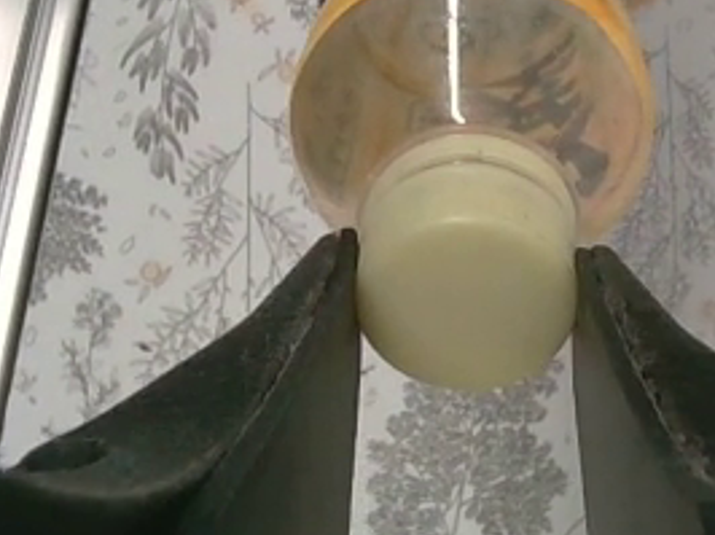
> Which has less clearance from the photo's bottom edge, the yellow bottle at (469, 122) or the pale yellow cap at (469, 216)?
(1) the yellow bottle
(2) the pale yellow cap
(2) the pale yellow cap
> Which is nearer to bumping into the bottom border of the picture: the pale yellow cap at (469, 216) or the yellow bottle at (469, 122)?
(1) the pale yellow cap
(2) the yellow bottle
(1) the pale yellow cap
